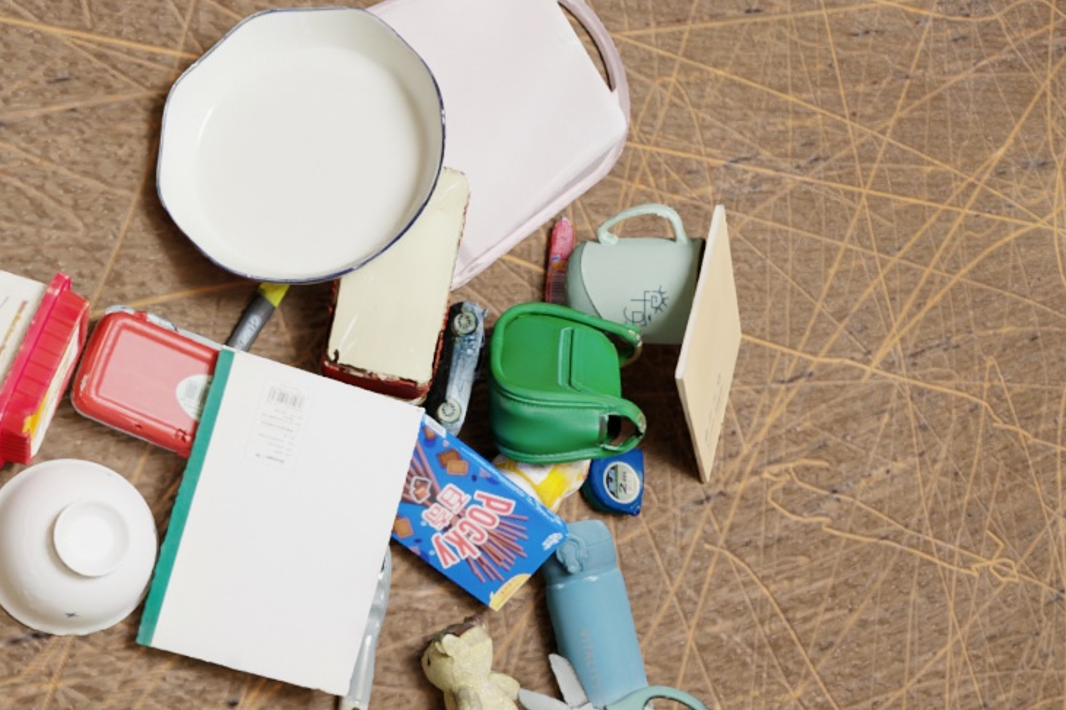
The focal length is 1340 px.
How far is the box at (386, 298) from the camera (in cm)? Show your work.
Opposite edges: (446, 169), (398, 398)
Physical size ≈ 17.1 cm
Size in pixels = √((446 - 398)² + (398 - 169)²) = 234 px
Depth = focal length · physical size / size in pixels = 1340 · 17.1 / 234 = 97.9 cm
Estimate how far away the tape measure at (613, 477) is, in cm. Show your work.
Opposite edges: (633, 448), (632, 515)
Physical size ≈ 5.5 cm
Size in pixels = √((633 - 632)² + (515 - 448)²) = 67 px
Depth = focal length · physical size / size in pixels = 1340 · 5.5 / 67 = 110.0 cm
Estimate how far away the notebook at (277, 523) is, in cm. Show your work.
Opposite edges: (323, 377), (239, 670)
Physical size ≈ 20.9 cm
Size in pixels = √((323 - 239)² + (670 - 377)²) = 305 px
Depth = focal length · physical size / size in pixels = 1340 · 20.9 / 305 = 91.8 cm
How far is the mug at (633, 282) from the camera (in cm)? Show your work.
Opposite edges: (647, 203), (647, 343)
Physical size ≈ 11.1 cm
Size in pixels = 343 - 203 = 140 px
Depth = focal length · physical size / size in pixels = 1340 · 11.1 / 140 = 106.2 cm
